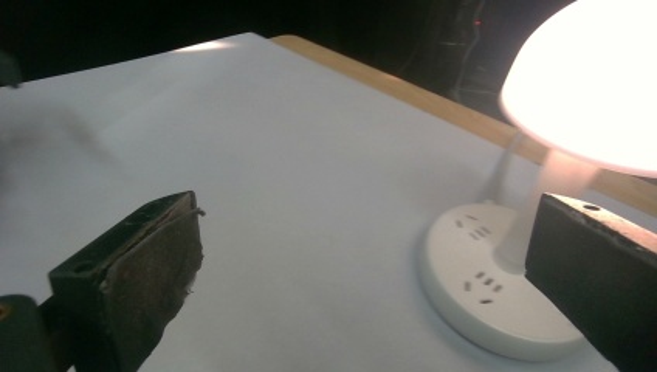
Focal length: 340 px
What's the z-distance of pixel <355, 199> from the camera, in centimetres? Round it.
32

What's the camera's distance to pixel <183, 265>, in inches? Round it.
3

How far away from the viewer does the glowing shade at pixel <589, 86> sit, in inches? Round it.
5

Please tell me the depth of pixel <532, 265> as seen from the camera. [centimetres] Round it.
8

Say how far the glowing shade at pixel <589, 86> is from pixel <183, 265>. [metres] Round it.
0.17

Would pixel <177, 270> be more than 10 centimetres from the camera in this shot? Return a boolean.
False

